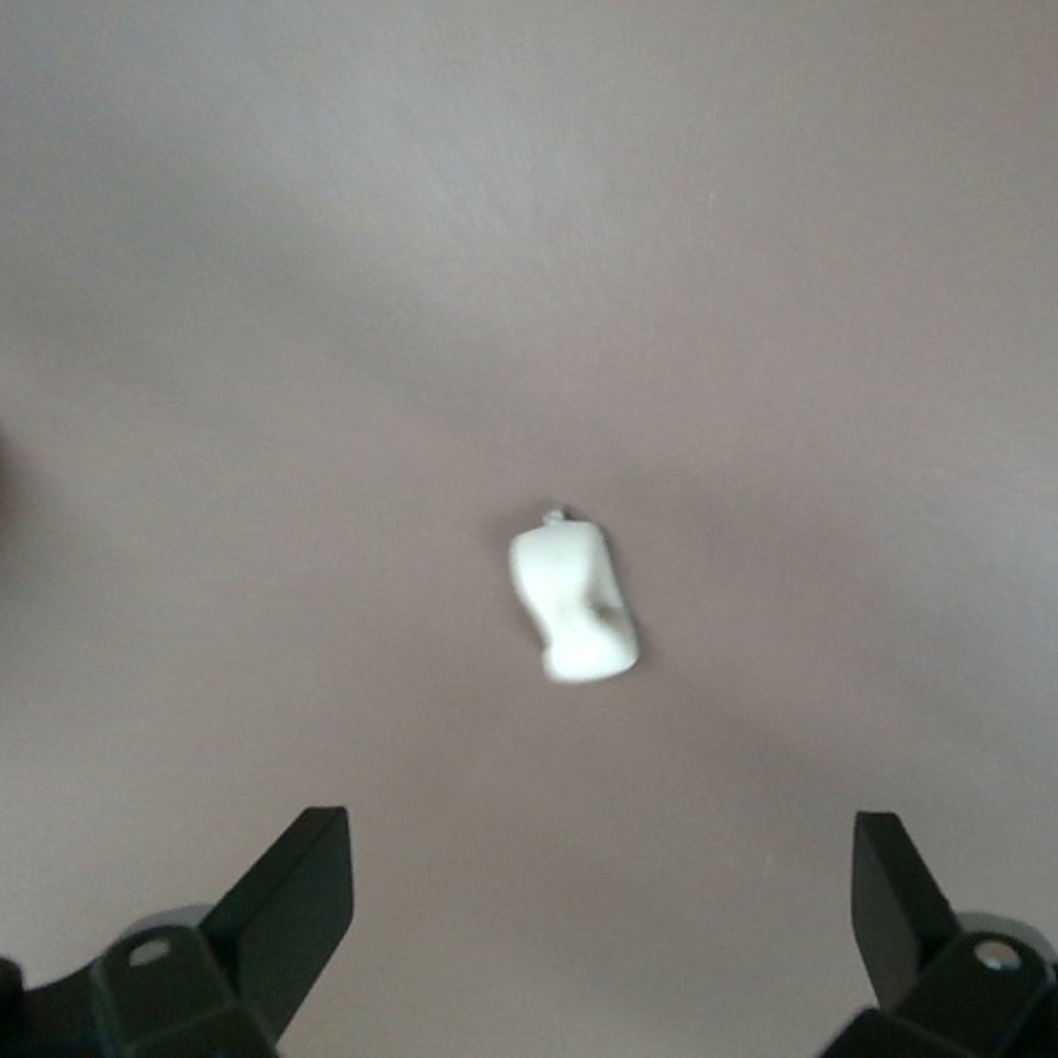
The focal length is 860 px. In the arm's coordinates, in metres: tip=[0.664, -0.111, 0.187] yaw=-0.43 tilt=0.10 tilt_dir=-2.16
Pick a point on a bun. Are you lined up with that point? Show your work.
Bun: at (569, 598)
Going straight down, the gripper lands at: (637, 601)
Offset right in the image ≈ -0.026 m
Offset up in the image ≈ 0.007 m
Image right, in the arm's axes = (cos(yaw), sin(yaw)) = (cos(-0.43), sin(-0.43)) = (0.909, -0.417)
Image up, in the arm's axes = (-sin(yaw), cos(yaw)) = (0.417, 0.909)
Move = offset right × image right + offset up × image up = -0.026 × (0.909, -0.417) + 0.007 × (0.417, 0.909) = (-0.021, 0.017) m
Target = tip + move = (0.664, -0.111) + (-0.021, 0.017) = (0.643, -0.094) m
Distance to move = √((-0.021)² + 0.017²) = 0.027 m
Lined up (within 0.02 m)? 0.027 ≥ 0.02, so no
